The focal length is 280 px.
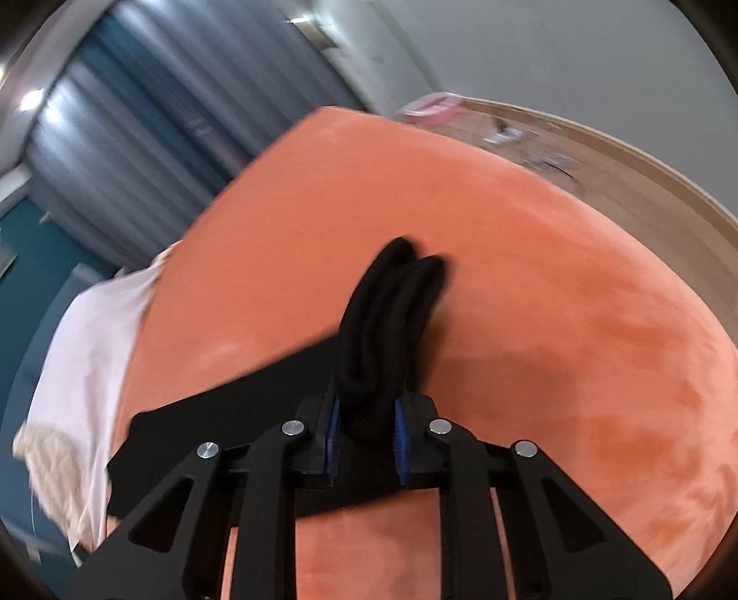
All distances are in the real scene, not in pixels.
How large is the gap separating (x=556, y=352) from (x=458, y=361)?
6.2 cm

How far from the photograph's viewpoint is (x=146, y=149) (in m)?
1.354

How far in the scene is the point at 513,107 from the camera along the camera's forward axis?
108.4cm

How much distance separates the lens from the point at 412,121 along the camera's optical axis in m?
1.542

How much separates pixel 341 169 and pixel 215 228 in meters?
0.648

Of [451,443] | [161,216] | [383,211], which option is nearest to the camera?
[451,443]

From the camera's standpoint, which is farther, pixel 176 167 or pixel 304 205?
pixel 176 167

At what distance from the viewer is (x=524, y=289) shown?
0.559 ft

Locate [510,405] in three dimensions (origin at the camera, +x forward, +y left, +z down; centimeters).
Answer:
(13.8, -7.9, 5.7)

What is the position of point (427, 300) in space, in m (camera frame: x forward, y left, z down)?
(0.141, -0.029, -0.001)

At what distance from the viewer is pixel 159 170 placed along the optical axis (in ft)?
4.921

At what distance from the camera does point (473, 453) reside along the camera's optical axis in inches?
2.60

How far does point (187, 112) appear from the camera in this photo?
130.5cm

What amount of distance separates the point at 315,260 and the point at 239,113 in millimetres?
1805

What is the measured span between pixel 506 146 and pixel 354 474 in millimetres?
1401

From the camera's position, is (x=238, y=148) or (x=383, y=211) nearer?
(x=383, y=211)

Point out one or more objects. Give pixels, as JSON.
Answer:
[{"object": "pants", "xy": [392, 314]}]

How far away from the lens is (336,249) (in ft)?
1.093
